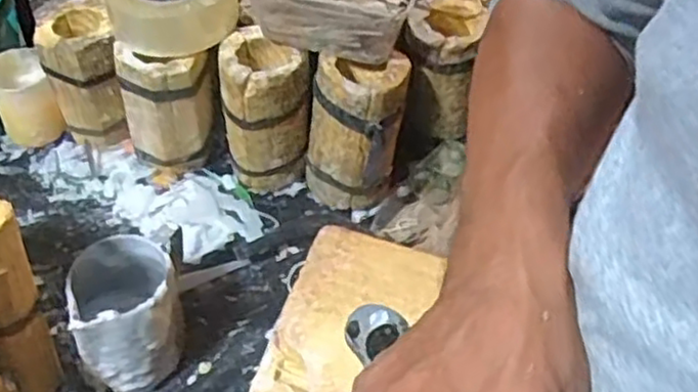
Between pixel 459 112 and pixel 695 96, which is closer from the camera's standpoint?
pixel 695 96

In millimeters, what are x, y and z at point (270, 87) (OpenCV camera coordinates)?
(-75, -103, 663)

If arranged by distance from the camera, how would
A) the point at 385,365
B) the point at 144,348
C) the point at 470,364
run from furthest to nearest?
1. the point at 144,348
2. the point at 385,365
3. the point at 470,364

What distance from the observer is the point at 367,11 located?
2.096 feet

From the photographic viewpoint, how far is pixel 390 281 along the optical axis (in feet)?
2.138

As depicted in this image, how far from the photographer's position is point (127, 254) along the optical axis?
0.616 metres

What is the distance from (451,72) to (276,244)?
248 millimetres

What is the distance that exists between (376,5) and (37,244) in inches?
16.14

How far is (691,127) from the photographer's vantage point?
0.253 metres

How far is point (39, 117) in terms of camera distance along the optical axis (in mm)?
765

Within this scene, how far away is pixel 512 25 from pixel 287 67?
310 mm

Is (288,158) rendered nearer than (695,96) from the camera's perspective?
No

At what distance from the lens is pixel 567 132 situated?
0.381 meters

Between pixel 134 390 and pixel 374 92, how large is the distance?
0.336m

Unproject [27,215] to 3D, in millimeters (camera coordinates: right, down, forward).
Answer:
(-337, 20, 733)

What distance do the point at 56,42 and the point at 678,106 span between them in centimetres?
61.5

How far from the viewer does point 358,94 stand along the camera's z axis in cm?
65.8

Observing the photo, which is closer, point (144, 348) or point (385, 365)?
point (385, 365)

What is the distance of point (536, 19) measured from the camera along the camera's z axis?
40.4 cm

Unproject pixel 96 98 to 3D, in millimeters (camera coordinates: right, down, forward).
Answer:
(-267, -103, 733)

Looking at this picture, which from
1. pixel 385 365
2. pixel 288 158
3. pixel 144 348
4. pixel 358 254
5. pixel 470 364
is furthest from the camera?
pixel 288 158

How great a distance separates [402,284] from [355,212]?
0.129m

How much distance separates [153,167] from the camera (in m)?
0.777
